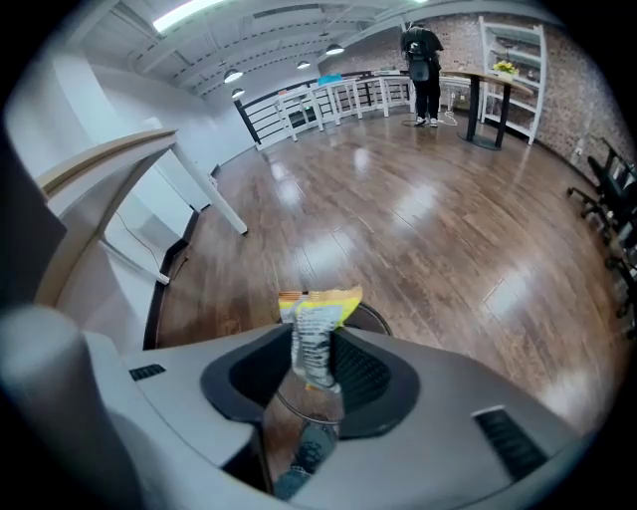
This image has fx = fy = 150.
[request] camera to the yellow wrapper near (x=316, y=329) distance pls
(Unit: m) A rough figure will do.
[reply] 0.10m
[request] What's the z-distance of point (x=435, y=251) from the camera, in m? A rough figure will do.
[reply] 0.51m
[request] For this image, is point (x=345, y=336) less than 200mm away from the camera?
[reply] Yes
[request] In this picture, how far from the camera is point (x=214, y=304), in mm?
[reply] 718mm
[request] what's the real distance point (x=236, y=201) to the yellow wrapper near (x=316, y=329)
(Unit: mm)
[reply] 1647mm
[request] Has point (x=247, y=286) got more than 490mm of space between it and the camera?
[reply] Yes
